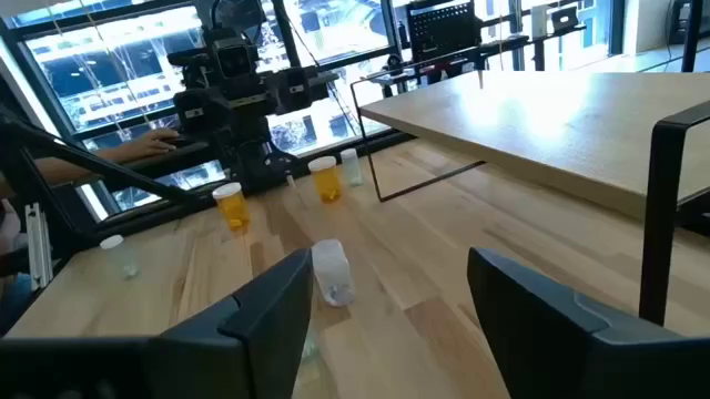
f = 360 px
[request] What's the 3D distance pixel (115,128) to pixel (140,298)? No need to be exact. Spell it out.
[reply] three hundred seven centimetres
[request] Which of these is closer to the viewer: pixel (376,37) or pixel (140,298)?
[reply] pixel (140,298)
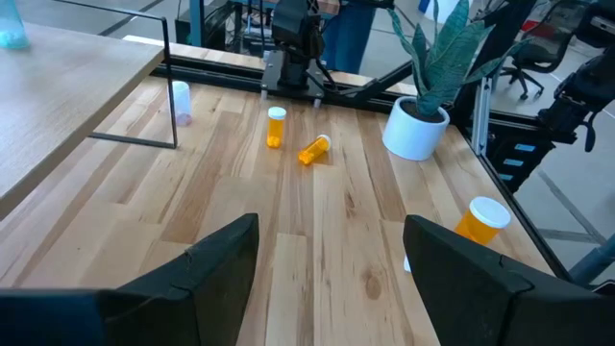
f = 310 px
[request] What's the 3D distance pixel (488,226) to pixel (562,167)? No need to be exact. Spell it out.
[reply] two hundred forty-five centimetres
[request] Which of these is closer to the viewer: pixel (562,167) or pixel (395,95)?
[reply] pixel (395,95)
